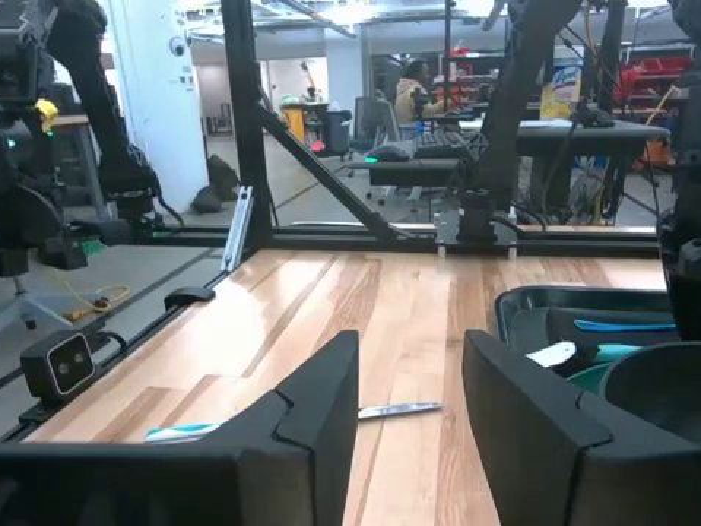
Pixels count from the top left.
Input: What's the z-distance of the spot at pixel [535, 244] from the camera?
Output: 73.5 centimetres.
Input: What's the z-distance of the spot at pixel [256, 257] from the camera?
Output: 78.2 centimetres.
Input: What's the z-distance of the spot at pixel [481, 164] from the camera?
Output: 68.0 centimetres.
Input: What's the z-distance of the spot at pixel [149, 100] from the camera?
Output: 401.0 centimetres.
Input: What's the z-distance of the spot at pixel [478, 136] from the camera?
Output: 67.3 centimetres.
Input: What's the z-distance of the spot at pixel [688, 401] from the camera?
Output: 29.1 centimetres.
